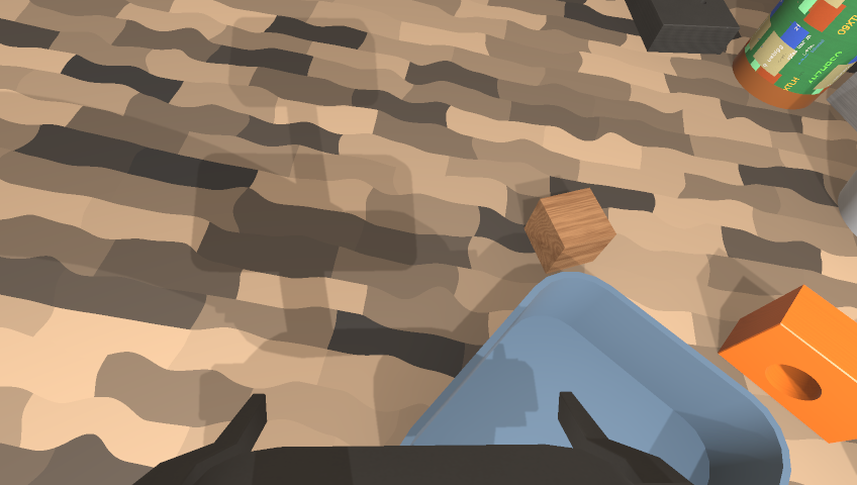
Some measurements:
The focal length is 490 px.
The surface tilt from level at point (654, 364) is 90 degrees.
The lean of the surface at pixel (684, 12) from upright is 90 degrees.
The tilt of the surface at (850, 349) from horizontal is 0 degrees.
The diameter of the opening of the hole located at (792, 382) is 2.3 centimeters.
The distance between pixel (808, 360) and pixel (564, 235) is 12.2 centimeters.
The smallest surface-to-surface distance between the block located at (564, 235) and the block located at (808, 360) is 8.0 centimeters.
